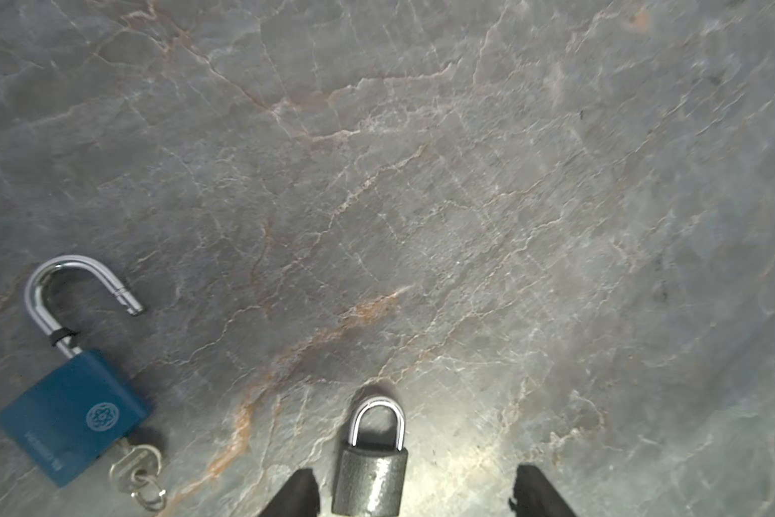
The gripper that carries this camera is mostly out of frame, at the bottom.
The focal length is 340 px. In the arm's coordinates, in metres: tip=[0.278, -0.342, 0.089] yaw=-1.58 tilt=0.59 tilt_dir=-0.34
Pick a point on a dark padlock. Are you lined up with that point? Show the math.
Dark padlock: at (369, 488)
Spot straight below the gripper: (374, 420)
Offset right in the picture ~ -0.004 m
Offset up in the picture ~ -0.026 m
Picture right, in the arm's axes = (cos(yaw), sin(yaw)) = (cos(-1.58), sin(-1.58)) = (-0.009, -1.000)
Picture up, in the arm's axes = (-sin(yaw), cos(yaw)) = (1.000, -0.009)
Move = offset right * picture right + offset up * picture up = -0.004 * (-0.009, -1.000) + (-0.026) * (1.000, -0.009) = (-0.026, 0.004) m
New position = tip + move = (0.278, -0.342) + (-0.026, 0.004) = (0.252, -0.338) m
Distance to move = sqrt((-0.026)**2 + 0.004**2) = 0.026 m
Lined up (within 0.02 m)? 0.026 >= 0.02, so no
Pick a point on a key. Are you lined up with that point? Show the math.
Key: at (134, 472)
Spot straight below the gripper: (374, 420)
Offset right in the picture ~ -0.100 m
Offset up in the picture ~ -0.013 m
Picture right, in the arm's axes = (cos(yaw), sin(yaw)) = (cos(-1.58), sin(-1.58)) = (-0.009, -1.000)
Picture up, in the arm's axes = (-sin(yaw), cos(yaw)) = (1.000, -0.009)
Move = offset right * picture right + offset up * picture up = -0.100 * (-0.009, -1.000) + (-0.013) * (1.000, -0.009) = (-0.012, 0.100) m
New position = tip + move = (0.278, -0.342) + (-0.012, 0.100) = (0.266, -0.242) m
Distance to move = sqrt((-0.012)**2 + 0.100**2) = 0.101 m
Lined up (within 0.02 m)? 0.101 >= 0.02, so no
